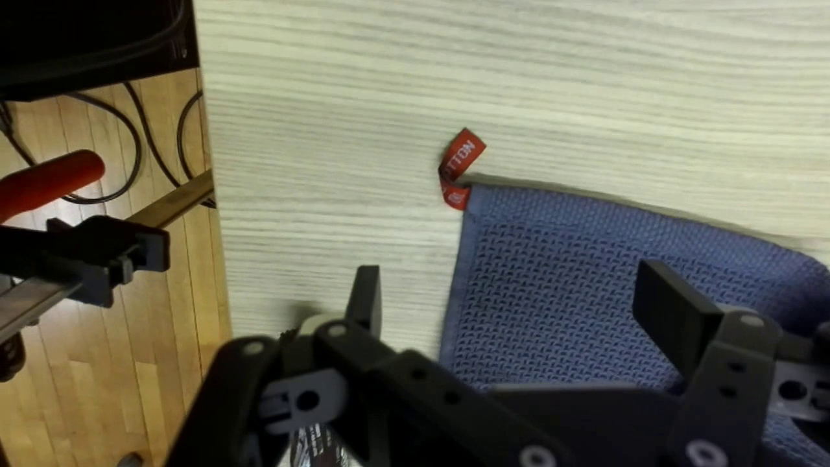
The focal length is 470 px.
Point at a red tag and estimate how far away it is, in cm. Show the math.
Pixel: (465, 150)
Edge pixels: (447, 203), (470, 131)
Span in the image = √((470 − 447)² + (203 − 131)²) = 76 px
Real span ≈ 3.4 cm
Distance from the camera = focal length × real span ÷ span in the image = 470 × 3.4 ÷ 76 = 21.0 cm
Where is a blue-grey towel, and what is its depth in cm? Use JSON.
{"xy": [540, 325], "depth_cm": 24.3}
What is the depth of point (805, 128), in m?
0.200
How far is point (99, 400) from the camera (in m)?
1.343
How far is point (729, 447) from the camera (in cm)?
6.9
